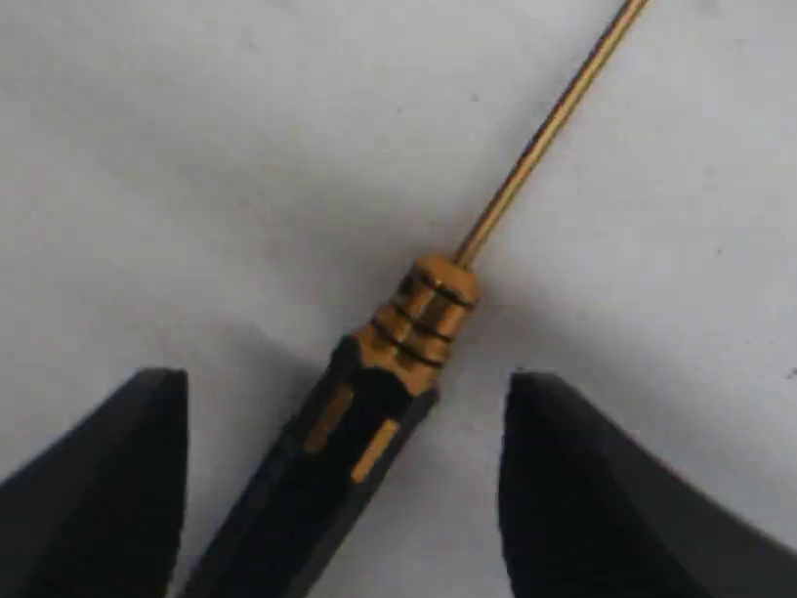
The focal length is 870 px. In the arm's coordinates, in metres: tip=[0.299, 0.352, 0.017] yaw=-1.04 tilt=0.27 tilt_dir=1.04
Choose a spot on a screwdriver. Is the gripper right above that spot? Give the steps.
Screwdriver: pixel (376, 403)
Where the gripper would land: (358, 392)
Offset right in the image: about 0.004 m
Offset up in the image: about -0.001 m
Image right, in the arm's axes = (cos(yaw), sin(yaw)) = (cos(-1.04), sin(-1.04)) = (0.506, -0.862)
Image up, in the arm's axes = (-sin(yaw), cos(yaw)) = (0.862, 0.506)
Move = offset right * image right + offset up * image up = 0.004 * (0.506, -0.862) + (-0.001) * (0.862, 0.506) = (0.001, -0.004) m
Target = tip + move = (0.299, 0.352) + (0.001, -0.004) = (0.300, 0.348) m
Distance to move = sqrt(0.001^2 + (-0.004)^2) = 0.004 m
Lined up (within 0.02 m)? 0.004 < 0.02, so yes
